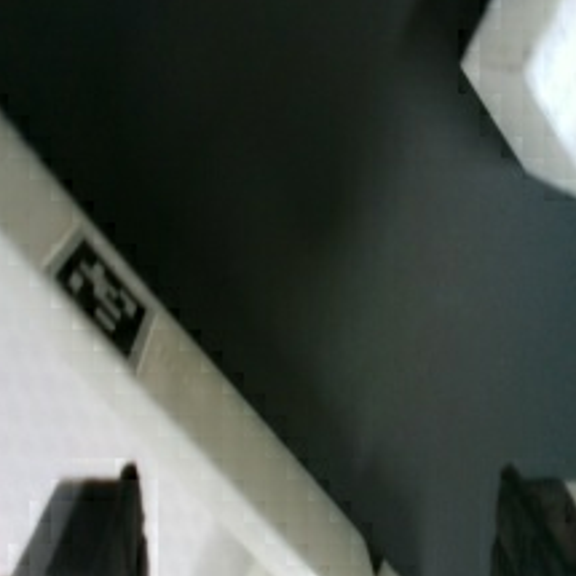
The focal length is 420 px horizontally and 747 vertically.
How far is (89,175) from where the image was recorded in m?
0.121

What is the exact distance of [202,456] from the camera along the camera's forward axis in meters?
0.107

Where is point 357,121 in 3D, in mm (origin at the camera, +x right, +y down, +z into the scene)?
(21, -28, 125)

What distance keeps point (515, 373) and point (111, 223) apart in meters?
0.134

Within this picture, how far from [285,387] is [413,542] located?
2.30 inches

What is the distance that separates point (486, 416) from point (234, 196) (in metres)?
0.096

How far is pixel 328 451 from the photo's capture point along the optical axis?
0.469ft

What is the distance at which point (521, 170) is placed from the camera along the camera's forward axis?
135 mm

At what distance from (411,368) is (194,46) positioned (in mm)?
88

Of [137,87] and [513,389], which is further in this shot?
[513,389]

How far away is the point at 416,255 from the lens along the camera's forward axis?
13.4 centimetres

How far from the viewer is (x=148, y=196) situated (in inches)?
4.88

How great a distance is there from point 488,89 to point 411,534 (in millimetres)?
88

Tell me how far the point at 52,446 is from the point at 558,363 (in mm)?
168

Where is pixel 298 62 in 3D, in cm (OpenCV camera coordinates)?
(0.3, -3.6, 12.0)

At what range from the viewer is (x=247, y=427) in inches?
5.16

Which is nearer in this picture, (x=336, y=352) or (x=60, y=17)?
(x=60, y=17)

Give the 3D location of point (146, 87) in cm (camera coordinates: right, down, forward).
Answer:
(-4.0, -3.2, 11.9)

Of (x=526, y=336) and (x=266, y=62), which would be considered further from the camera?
(x=526, y=336)

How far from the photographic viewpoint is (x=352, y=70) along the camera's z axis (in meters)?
0.123

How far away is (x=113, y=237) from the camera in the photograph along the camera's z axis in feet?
0.409
